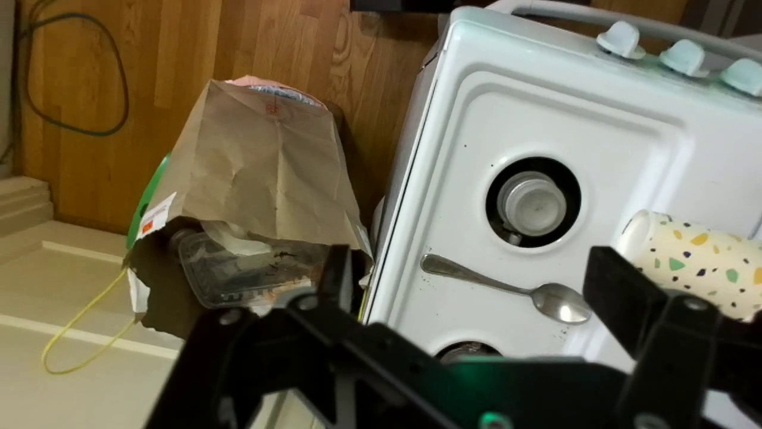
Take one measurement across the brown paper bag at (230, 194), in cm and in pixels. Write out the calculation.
Actual size ≈ 34.6 cm
Endpoints: (137, 236), (340, 147)
Size in the image = √((340 − 137)² + (236 − 147)²) = 222 px
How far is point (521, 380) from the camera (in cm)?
9.0
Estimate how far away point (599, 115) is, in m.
0.441
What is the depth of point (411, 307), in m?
0.509
